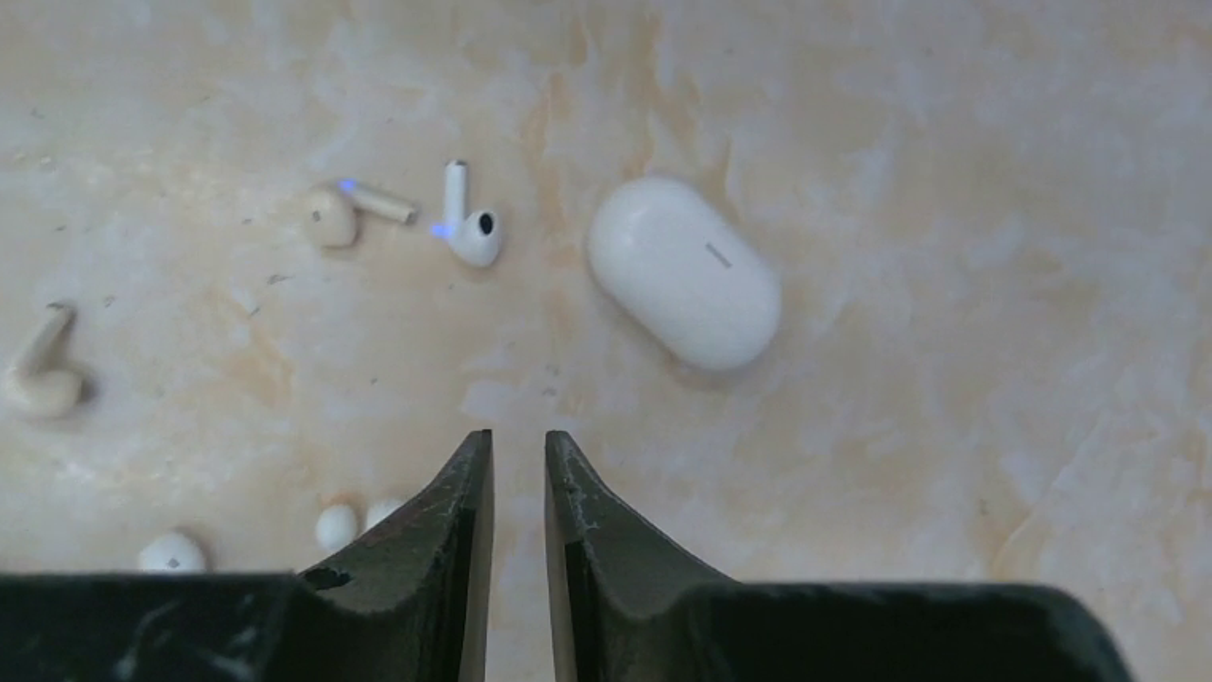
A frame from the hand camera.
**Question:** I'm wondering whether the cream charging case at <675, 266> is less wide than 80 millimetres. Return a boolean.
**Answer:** True

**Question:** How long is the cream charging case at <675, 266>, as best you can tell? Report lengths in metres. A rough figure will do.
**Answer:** 0.07 metres

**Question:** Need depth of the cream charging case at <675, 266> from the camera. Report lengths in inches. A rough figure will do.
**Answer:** 8 inches

